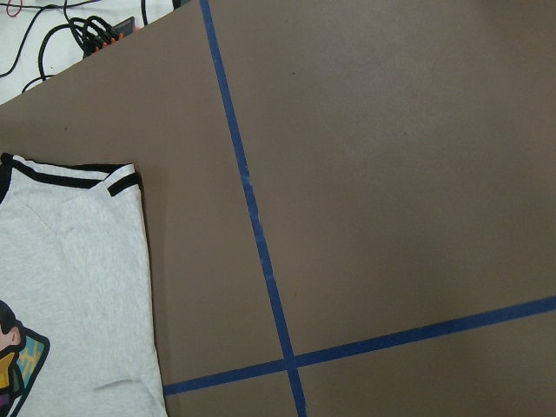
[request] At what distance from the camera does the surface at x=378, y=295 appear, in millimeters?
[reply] roughly 345 millimeters
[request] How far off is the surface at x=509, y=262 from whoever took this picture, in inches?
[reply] roughly 12.4 inches
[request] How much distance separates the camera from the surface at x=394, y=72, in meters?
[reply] roughly 0.369 meters
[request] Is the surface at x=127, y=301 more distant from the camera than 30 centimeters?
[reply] yes
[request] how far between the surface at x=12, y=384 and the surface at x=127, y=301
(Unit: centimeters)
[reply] roughly 18.8 centimeters
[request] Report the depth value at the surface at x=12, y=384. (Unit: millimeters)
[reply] roughly 462 millimeters
